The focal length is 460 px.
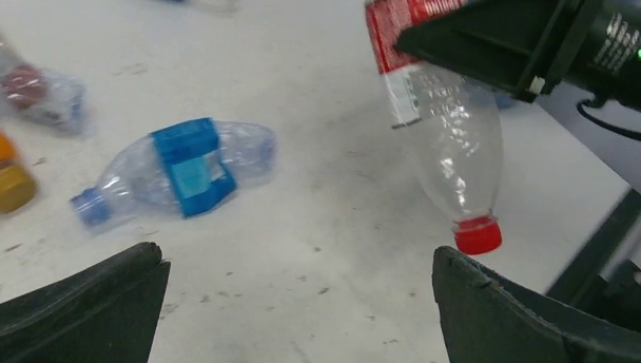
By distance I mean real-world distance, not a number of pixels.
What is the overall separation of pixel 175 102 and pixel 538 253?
46.4 centimetres

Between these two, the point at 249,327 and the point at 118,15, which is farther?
the point at 118,15

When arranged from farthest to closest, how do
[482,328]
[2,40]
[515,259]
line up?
[515,259] → [2,40] → [482,328]

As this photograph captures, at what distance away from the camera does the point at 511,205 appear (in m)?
0.586

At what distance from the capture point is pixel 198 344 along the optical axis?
37.8cm

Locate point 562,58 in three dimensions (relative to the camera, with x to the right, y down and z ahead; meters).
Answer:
(0.143, -0.072, 0.273)

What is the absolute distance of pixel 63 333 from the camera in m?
0.088

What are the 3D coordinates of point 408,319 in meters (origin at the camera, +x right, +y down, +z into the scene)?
(0.087, 0.137, 0.449)

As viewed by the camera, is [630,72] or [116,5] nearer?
[630,72]

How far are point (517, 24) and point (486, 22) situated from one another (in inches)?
0.69

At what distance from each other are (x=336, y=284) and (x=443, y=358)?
125 mm

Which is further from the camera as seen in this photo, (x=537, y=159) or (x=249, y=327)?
(x=537, y=159)

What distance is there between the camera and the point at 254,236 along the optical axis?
1.481 ft

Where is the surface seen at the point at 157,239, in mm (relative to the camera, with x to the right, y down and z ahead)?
(-152, 54, 420)

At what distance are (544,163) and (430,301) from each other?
1.038 ft

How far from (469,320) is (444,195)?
0.204 m

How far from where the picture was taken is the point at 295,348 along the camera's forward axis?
1.311ft

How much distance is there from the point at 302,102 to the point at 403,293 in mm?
265

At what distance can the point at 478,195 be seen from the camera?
307 mm

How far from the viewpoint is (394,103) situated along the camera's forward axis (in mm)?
312

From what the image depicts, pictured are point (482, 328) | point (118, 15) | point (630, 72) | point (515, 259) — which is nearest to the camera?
point (482, 328)

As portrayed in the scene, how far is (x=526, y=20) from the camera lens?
0.274m

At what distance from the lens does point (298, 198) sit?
49.3 cm
